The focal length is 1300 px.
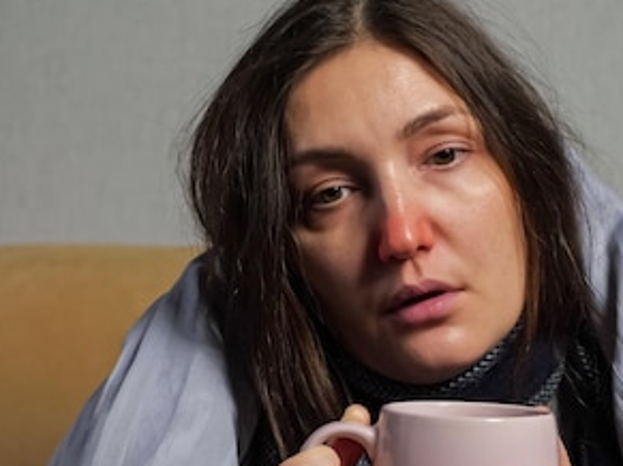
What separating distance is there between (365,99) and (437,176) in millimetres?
75

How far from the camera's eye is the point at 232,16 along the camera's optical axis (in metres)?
1.59

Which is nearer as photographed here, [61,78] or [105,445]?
[105,445]

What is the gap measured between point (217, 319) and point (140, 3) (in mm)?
666

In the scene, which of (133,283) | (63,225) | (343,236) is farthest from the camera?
(63,225)

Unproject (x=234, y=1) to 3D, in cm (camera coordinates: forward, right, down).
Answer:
(159, -9, -28)

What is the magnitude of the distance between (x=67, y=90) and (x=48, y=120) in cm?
4

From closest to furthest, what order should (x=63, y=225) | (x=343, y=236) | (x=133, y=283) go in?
(x=343, y=236) → (x=133, y=283) → (x=63, y=225)

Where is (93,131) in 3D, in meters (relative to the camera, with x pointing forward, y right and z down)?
(1.60, -0.26, -0.12)

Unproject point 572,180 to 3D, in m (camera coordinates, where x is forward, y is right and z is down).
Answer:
(1.02, 0.21, -0.04)

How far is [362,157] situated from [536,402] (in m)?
0.24

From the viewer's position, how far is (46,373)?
1.33 m

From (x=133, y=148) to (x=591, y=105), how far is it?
56cm

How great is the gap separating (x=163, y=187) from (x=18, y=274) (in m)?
0.27

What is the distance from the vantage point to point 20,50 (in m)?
1.61

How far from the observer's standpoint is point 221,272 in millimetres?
1053

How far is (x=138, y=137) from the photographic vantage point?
1.60 m

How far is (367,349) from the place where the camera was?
96 centimetres

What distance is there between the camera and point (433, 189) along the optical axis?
2.99 feet

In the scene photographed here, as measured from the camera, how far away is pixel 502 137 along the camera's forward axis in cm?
96

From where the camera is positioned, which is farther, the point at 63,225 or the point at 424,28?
the point at 63,225

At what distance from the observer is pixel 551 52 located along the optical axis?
61.3 inches
